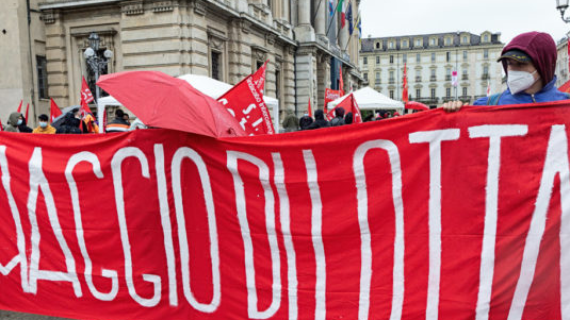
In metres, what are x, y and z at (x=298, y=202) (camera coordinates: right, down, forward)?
(0.09, 0.28, 3.27)

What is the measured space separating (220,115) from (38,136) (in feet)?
4.92

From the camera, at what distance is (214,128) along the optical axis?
3.41m

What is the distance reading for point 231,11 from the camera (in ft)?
75.3

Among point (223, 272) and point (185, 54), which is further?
point (185, 54)

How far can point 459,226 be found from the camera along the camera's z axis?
2.89m

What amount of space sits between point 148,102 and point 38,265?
1736 millimetres

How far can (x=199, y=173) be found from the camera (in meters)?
3.53

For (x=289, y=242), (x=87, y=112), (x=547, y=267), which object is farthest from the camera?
(x=87, y=112)

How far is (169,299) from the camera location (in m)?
3.61

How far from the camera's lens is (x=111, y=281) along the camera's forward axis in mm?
3750

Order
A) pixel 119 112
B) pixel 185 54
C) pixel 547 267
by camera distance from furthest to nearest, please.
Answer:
pixel 185 54 > pixel 119 112 > pixel 547 267

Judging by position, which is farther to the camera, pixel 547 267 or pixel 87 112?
pixel 87 112

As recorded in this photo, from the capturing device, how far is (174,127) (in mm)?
3225

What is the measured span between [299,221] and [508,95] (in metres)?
1.51

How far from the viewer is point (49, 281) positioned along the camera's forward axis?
3.92 m

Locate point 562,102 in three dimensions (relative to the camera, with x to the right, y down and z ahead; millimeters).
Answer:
(1481, -305, 2749)

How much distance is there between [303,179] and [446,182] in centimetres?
88

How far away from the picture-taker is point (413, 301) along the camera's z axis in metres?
2.97

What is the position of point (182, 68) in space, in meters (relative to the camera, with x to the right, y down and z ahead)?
(-4.05, -3.61, 19.96)

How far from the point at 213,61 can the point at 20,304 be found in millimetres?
20280

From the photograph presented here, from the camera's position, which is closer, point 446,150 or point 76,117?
point 446,150

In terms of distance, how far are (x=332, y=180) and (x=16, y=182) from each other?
2.62 m
